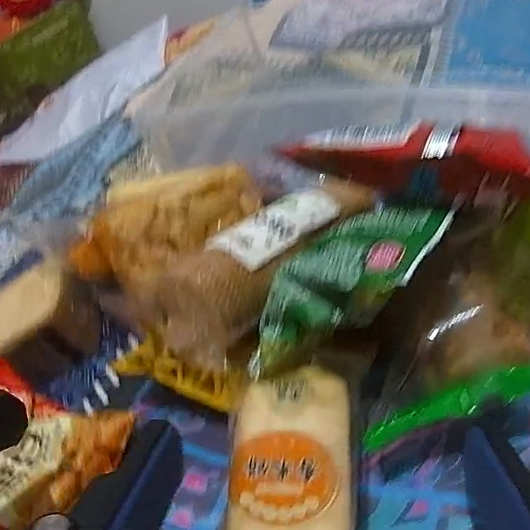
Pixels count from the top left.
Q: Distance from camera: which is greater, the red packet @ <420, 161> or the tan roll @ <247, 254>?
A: tan roll
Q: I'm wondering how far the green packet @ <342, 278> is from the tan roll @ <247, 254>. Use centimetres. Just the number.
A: 5.3
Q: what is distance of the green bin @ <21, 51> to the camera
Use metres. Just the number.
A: 1.137
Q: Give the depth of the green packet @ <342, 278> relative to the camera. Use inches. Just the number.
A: 5.1
